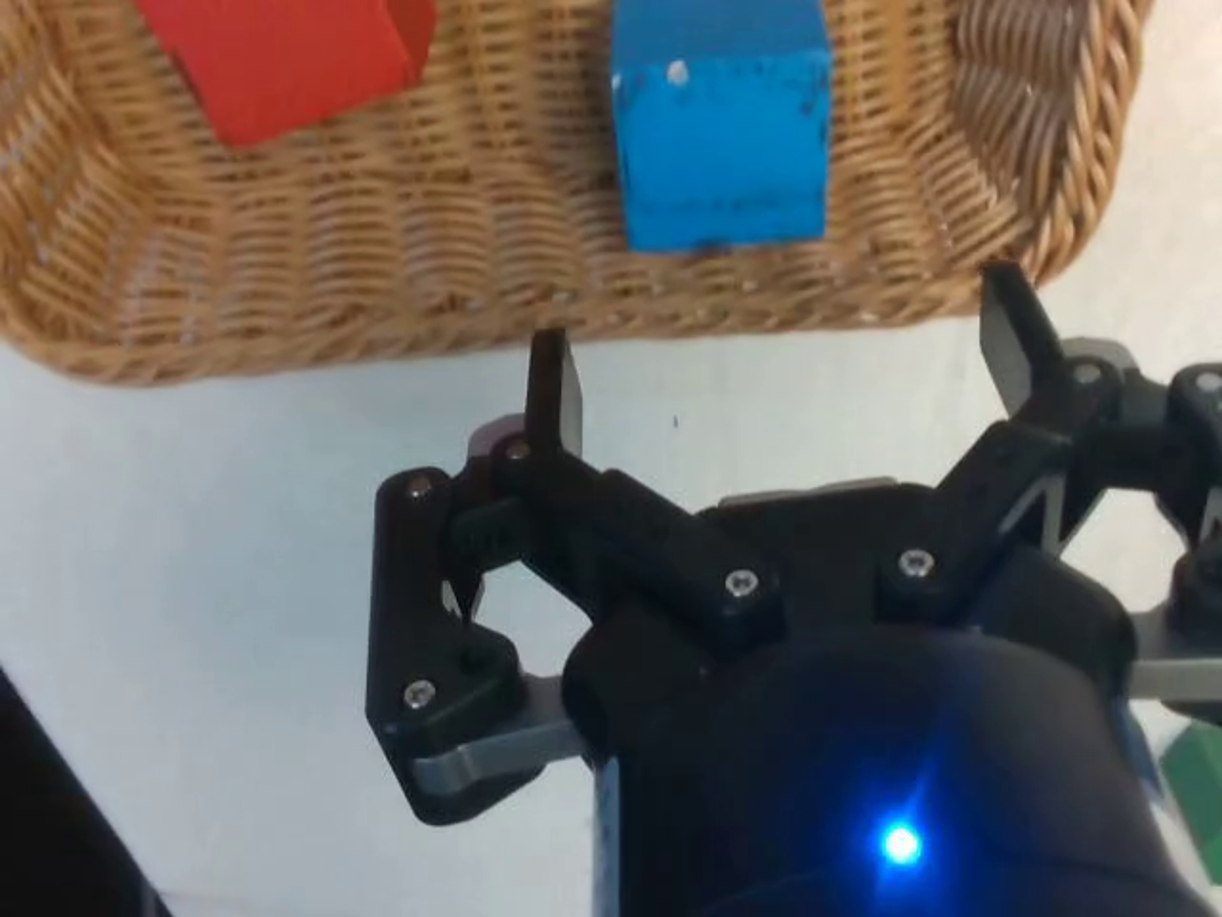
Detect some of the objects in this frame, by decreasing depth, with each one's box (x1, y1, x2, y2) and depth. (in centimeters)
1. brown wicker basket: [0, 0, 1151, 384], 32.9 cm
2. red cube: [137, 0, 437, 145], 25.8 cm
3. blue cube: [611, 0, 832, 252], 25.7 cm

